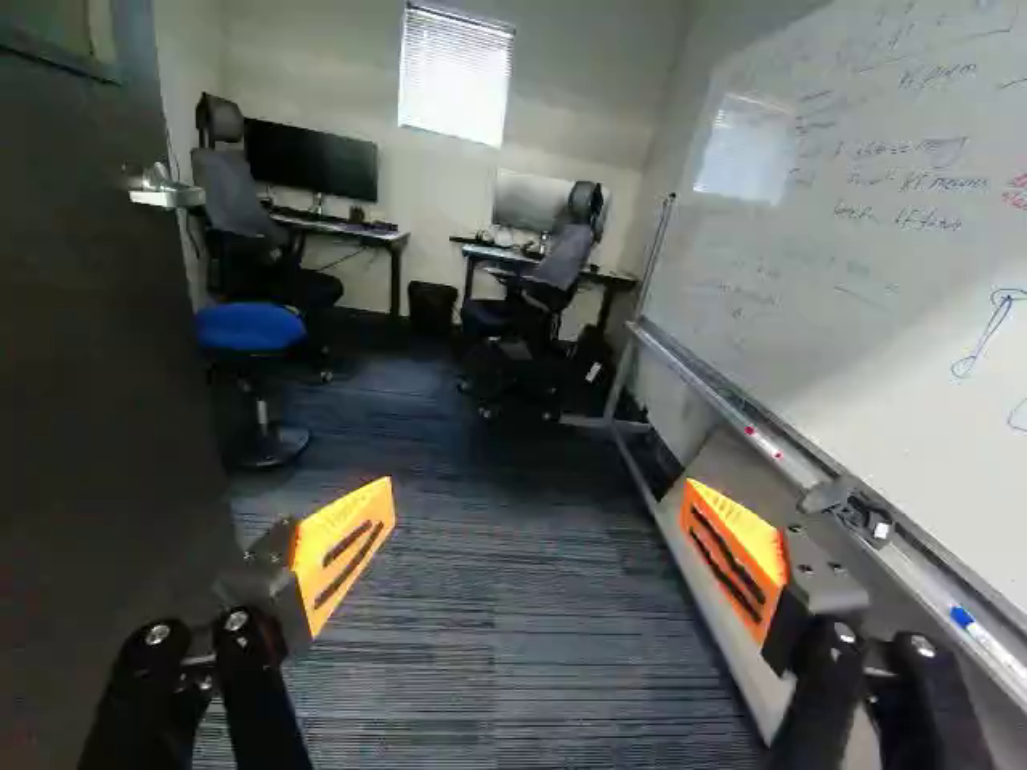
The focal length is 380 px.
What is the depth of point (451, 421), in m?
2.039
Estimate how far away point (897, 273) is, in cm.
71.3
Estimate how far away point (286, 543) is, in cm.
12.6
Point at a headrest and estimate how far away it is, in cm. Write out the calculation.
Position in the image: (219, 116)
Opposite edges: (219, 97), (219, 140)
Span in pixels = 140 - 97 = 43 px
Real span: about 18.0 cm
Depth = focal length * real span / span in pixels = 380 * 18.0 / 43 = 159.1 cm
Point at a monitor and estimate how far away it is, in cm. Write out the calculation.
Position in the image: (291, 156)
Opposite edges: (305, 188), (316, 131)
Span in pixels = sqrt((316 - 305)^2 + (188 - 131)^2) = 58 px
Real span: about 35.7 cm
Depth = focal length * real span / span in pixels = 380 * 35.7 / 58 = 233.9 cm
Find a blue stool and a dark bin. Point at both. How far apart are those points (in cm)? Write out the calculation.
Blue stool: at (244, 336), depth: about 123.5 cm
Dark bin: at (434, 300), depth: about 292.7 cm
Gap across the image: about 59.1 cm
Depth gap = 292.7 - 123.5 = 169.2 cm
Distance = sqrt(gap across the image^2 + depth gap^2) = sqrt(59.1^2 + 169.2^2) = 179.2 cm
